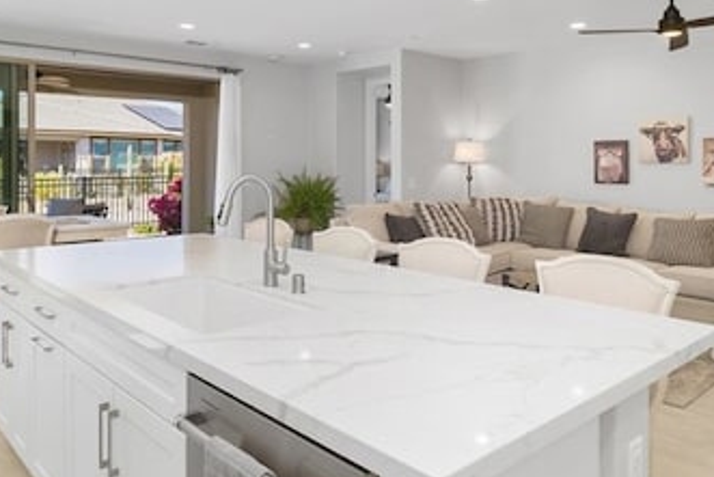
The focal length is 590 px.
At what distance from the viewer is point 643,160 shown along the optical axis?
5.83m

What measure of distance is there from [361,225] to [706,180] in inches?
125

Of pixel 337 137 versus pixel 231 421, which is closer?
pixel 231 421

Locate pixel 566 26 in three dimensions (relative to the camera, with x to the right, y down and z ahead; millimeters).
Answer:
(1921, -1966, 5323)

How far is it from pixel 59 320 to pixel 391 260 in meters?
3.62

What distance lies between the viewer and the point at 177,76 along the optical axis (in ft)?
21.5

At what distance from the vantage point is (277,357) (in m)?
1.29

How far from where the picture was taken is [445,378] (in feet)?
3.96

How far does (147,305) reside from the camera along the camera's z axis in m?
2.05

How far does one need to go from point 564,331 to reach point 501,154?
5.62 metres

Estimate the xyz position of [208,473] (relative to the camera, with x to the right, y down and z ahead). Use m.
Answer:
(-0.31, 0.47, 1.27)

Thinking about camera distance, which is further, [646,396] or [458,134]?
[458,134]

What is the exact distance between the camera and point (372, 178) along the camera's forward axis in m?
7.85

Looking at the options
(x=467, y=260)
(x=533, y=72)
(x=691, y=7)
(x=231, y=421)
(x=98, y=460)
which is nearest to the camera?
(x=231, y=421)

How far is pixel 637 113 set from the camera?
5.81 metres

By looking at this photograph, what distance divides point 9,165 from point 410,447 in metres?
5.81

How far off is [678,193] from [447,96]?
268 cm

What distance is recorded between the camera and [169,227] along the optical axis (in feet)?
27.7

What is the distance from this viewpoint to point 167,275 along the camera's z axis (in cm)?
217

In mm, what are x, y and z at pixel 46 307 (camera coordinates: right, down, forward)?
(-1113, 235, 2128)

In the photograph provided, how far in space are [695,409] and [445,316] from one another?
246 cm

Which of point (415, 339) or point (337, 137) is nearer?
point (415, 339)

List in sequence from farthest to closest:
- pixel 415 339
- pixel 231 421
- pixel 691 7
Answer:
pixel 691 7 → pixel 415 339 → pixel 231 421
